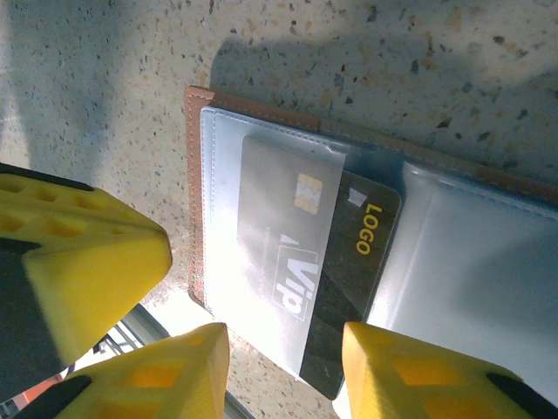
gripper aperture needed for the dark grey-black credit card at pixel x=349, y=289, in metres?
roughly 0.018 m

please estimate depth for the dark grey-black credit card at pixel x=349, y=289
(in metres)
roughly 0.102 m

